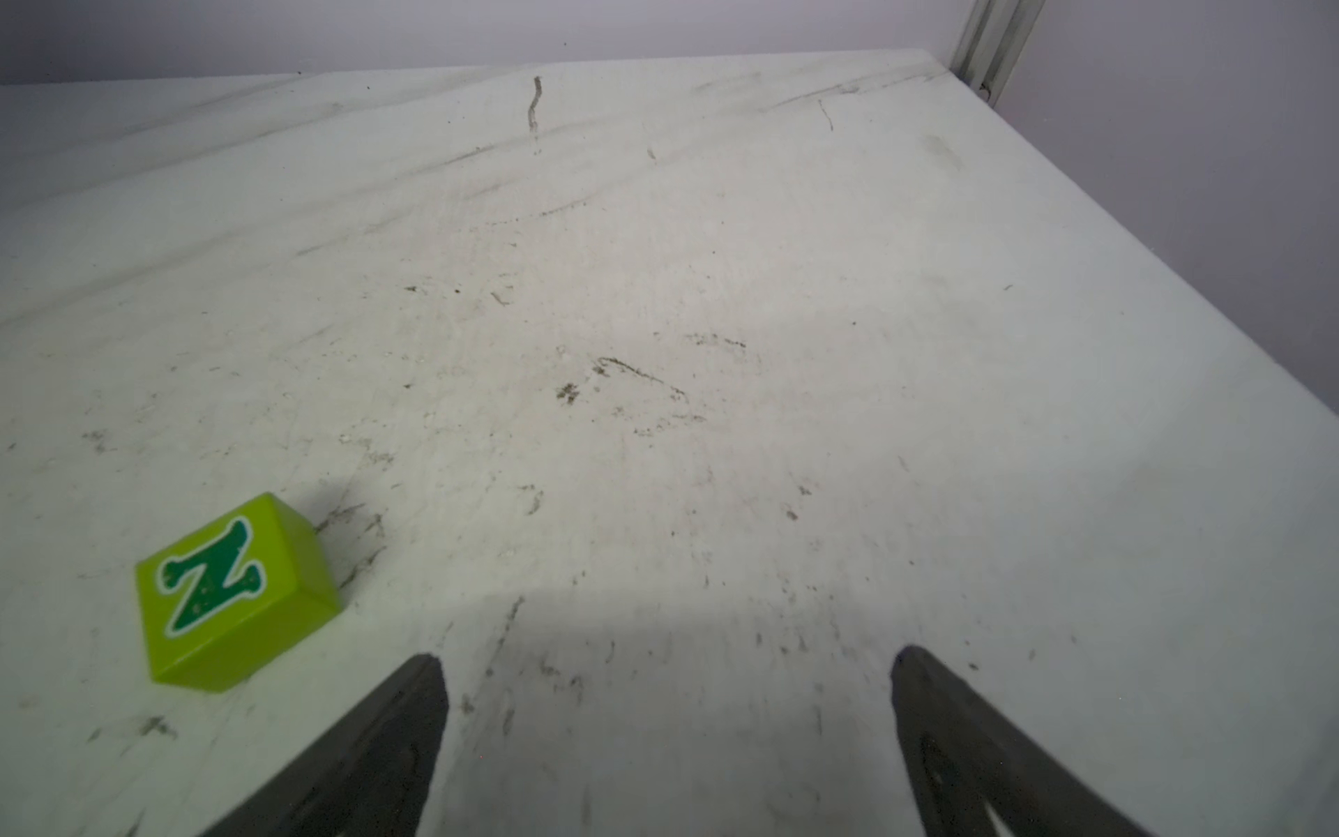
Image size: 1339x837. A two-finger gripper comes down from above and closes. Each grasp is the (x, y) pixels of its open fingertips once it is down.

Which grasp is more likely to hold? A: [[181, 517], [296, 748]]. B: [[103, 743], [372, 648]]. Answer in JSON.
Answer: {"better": "A", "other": "slips"}

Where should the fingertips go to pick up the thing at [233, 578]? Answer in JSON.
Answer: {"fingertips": [[135, 675], [368, 531]]}

